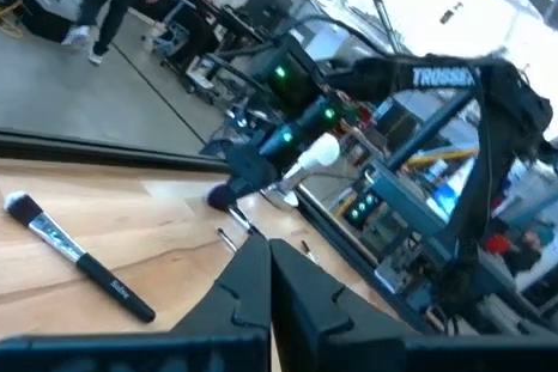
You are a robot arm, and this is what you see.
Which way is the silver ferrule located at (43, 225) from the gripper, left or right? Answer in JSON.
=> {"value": "left"}
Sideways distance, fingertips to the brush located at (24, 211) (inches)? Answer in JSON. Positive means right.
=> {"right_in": -5.9}
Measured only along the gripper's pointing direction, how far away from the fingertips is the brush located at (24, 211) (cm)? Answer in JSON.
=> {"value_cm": 13.7}
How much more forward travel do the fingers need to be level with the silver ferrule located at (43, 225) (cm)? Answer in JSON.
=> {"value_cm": 13.4}
